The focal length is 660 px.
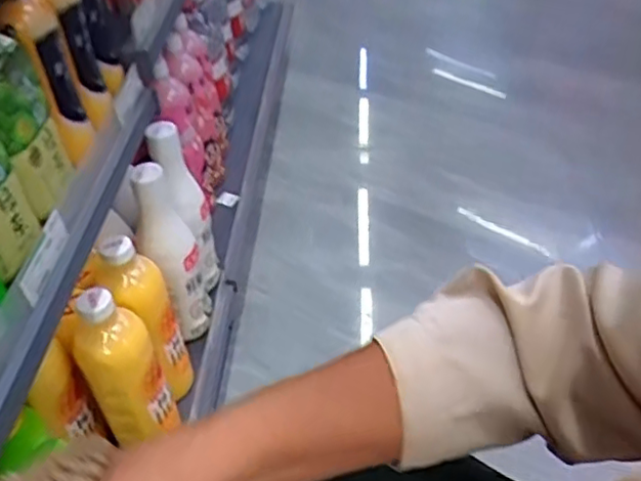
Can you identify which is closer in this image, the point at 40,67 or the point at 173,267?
the point at 40,67

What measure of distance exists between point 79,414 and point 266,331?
1.640 ft

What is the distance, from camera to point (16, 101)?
0.59 metres

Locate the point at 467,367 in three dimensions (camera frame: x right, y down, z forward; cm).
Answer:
(8.2, 7.1, 36.5)

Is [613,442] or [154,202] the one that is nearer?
[613,442]

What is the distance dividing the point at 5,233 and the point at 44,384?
0.24 meters

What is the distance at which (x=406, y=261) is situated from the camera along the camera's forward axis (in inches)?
50.84

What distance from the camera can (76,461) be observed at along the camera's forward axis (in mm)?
280

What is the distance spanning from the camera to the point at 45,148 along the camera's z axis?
64.8 centimetres

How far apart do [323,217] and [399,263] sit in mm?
226

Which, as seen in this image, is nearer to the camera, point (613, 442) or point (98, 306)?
point (613, 442)

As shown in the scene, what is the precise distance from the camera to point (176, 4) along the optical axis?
3.200 ft

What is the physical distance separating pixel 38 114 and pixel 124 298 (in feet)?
0.87

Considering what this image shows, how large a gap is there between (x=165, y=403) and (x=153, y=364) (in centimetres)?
6.9

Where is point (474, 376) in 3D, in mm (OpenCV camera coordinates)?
(85, 75, 364)

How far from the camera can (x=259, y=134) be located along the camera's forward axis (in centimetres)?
155.0

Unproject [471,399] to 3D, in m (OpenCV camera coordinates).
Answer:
(0.083, 0.088, 0.361)

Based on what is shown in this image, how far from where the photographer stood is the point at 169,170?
938 millimetres

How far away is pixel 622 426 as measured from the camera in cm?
36.7

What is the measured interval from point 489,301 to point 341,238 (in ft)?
3.15

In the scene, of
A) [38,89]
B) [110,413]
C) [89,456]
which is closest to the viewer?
[89,456]

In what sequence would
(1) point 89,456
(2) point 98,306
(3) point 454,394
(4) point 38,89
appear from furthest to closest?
(2) point 98,306, (4) point 38,89, (3) point 454,394, (1) point 89,456

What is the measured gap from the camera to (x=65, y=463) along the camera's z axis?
0.28 metres
